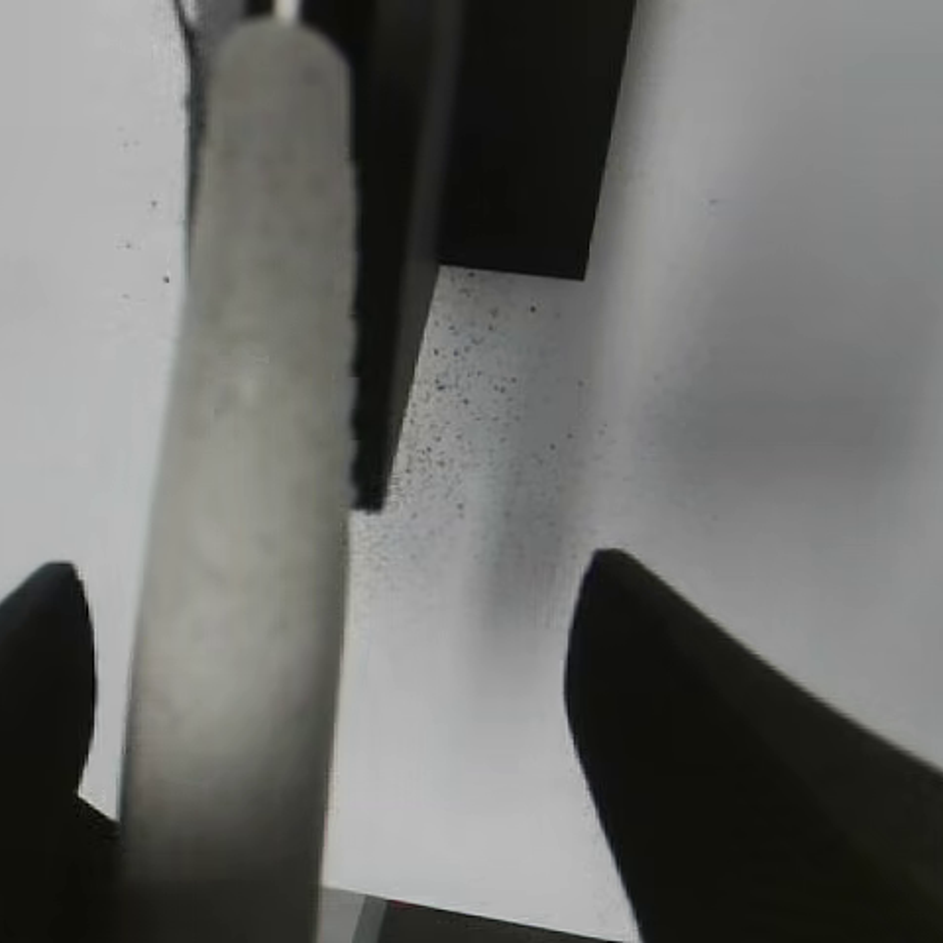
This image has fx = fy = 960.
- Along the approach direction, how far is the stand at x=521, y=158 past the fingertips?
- 0.094 m.
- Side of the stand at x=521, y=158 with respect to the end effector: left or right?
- Right.
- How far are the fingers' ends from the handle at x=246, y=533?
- 0.052 m.
